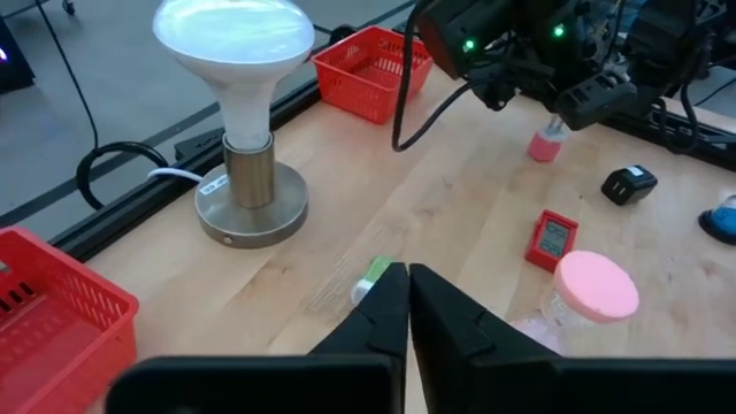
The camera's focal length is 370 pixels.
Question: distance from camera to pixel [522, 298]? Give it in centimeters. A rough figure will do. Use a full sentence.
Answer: Looking through the camera, pixel [522, 298] is about 31cm away.

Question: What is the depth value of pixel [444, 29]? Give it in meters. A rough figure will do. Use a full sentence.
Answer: The range from the camera to pixel [444, 29] is 0.30m.

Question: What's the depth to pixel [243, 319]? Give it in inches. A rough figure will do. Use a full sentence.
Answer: The z-distance from the camera to pixel [243, 319] is 11in.

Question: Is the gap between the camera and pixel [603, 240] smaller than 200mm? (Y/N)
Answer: N

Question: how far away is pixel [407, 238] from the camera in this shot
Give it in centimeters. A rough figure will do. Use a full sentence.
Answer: Pixel [407, 238] sits 34cm from the camera.

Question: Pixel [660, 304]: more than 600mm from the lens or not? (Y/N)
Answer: N

